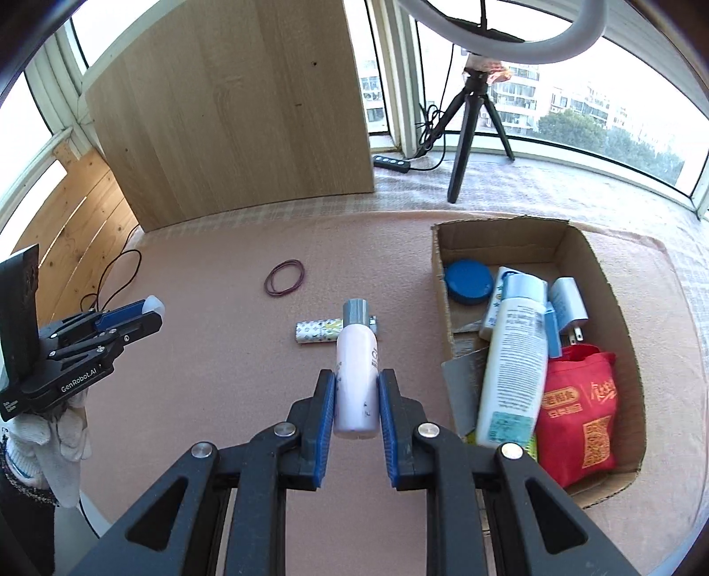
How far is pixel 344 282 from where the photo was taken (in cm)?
30.2

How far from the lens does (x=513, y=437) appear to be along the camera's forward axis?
13.5cm

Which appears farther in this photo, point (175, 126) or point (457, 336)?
point (175, 126)

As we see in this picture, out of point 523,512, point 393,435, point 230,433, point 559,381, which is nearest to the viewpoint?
point 523,512

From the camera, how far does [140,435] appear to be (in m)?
0.245

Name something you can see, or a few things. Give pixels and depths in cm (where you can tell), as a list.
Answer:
- blue round tin (469,280): 24.9 cm
- charger plug (568,306): 19.2 cm
- grey cap (356,312): 13.0 cm
- red packet (581,399): 13.8 cm
- white lotion bottle (512,368): 15.8 cm
- cardboard box (594,266)

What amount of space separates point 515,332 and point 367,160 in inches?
11.55

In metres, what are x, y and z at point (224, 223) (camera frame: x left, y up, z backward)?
(0.226, 0.144, -0.417)

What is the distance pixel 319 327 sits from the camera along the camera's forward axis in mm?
267

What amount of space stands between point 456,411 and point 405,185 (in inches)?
12.98

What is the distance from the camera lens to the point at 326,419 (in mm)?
92

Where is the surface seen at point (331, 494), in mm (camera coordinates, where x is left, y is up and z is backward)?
(21, -160, -194)

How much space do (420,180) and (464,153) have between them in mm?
90

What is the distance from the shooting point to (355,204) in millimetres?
373

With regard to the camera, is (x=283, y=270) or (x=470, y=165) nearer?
(x=283, y=270)

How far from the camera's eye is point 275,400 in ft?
0.811

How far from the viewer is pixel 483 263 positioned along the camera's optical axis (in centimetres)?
27.0

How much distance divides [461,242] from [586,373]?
0.171 metres
